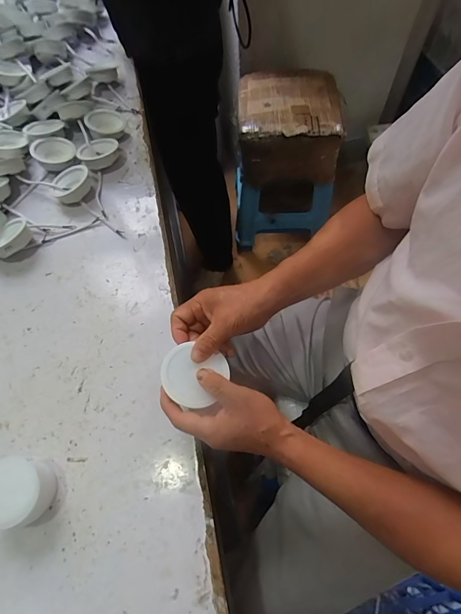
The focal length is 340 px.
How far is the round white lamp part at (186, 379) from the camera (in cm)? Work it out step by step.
Edge pixels: (160, 376), (230, 376)
Physical size ≈ 7.5 cm
Apparent size = 230 − 160 = 70 px
Depth = focal length × physical size ÷ apparent size = 340 × 7.5 ÷ 70 = 36.4 cm
